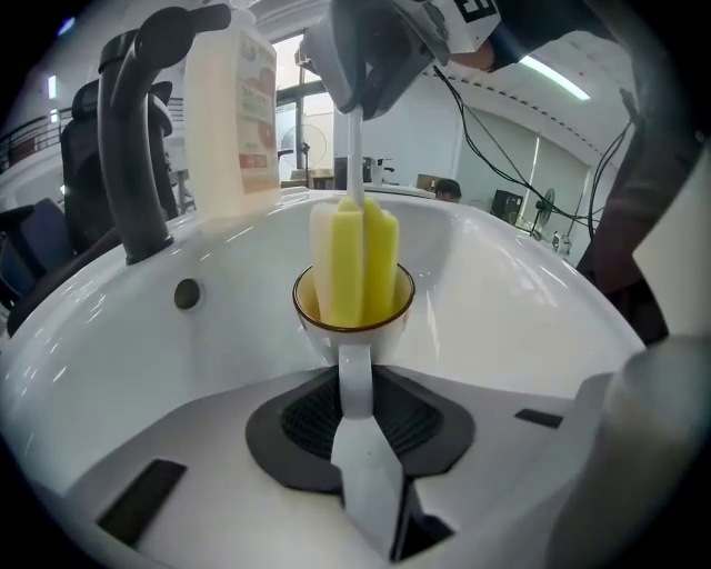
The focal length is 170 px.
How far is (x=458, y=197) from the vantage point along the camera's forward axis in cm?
129.5

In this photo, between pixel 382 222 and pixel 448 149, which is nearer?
pixel 382 222

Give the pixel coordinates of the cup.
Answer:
[384, 323]

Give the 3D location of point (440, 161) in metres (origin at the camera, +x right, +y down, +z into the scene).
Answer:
(1.539, -2.261, 2.517)

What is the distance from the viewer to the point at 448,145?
231.0cm

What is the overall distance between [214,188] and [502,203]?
392.5 cm

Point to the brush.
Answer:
(353, 261)

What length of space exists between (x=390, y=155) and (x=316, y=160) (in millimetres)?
1648

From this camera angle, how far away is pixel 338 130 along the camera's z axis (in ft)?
8.486

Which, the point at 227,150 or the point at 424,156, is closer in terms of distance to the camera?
the point at 227,150

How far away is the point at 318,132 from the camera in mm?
2847

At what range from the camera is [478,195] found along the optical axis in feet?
8.703

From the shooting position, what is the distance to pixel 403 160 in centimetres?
269.0

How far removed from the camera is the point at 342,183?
2.527 metres

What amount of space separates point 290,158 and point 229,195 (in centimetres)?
452.4

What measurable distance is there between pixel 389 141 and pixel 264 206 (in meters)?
3.567

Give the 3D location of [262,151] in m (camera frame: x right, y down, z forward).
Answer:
(-0.097, -0.135, 0.132)

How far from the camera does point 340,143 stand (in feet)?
8.943
